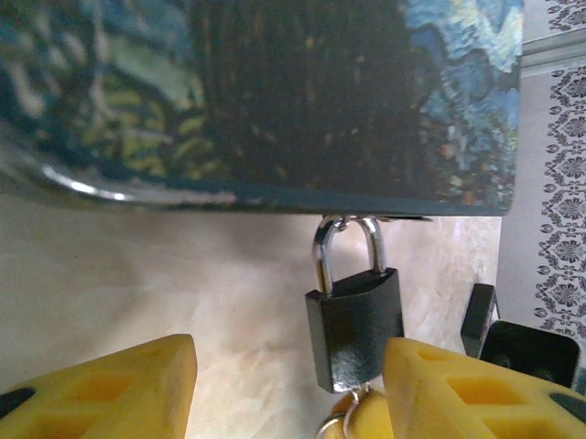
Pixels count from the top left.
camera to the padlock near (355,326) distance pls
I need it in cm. 10.0 centimetres.
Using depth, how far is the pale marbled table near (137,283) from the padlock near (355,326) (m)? 0.065 metres.
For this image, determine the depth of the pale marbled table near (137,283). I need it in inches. 4.2 inches.
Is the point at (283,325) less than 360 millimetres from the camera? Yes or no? Yes.
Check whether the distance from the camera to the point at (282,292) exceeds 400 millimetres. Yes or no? No.
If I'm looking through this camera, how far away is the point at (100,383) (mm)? 72 millimetres.
